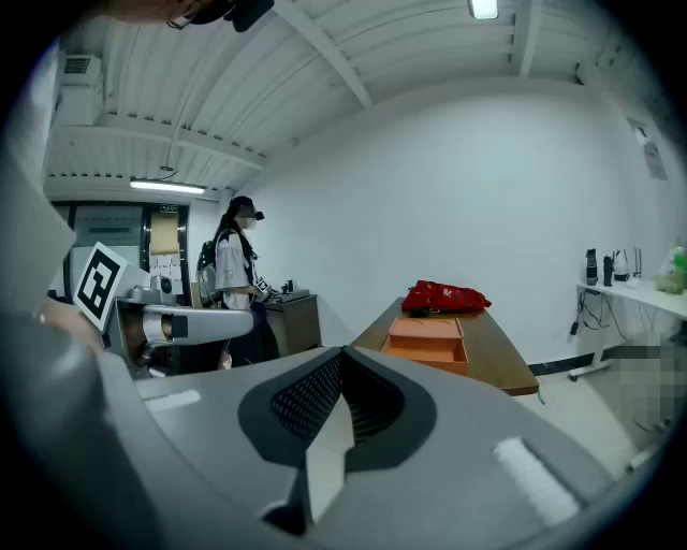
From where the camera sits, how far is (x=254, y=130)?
1.555 metres

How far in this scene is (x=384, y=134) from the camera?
121.4cm

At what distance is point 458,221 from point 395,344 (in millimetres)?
1035

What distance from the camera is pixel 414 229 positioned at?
3.902 feet

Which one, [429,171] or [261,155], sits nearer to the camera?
[429,171]

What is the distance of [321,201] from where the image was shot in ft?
5.350

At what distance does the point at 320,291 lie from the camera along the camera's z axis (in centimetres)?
172.6

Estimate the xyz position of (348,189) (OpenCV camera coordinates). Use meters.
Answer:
(0.039, -0.789, 1.457)

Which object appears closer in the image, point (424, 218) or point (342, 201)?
point (424, 218)

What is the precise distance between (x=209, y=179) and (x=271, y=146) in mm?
1611

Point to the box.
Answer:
[429, 343]

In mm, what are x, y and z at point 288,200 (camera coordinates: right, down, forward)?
(-711, -908, 1902)

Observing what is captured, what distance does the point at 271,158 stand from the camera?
210.4 cm

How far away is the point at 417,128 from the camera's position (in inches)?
41.83

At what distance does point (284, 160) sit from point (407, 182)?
1740 mm

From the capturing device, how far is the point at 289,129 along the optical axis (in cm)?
165.1

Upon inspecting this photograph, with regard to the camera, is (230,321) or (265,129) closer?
(230,321)

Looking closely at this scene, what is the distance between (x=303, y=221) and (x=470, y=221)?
5.309ft
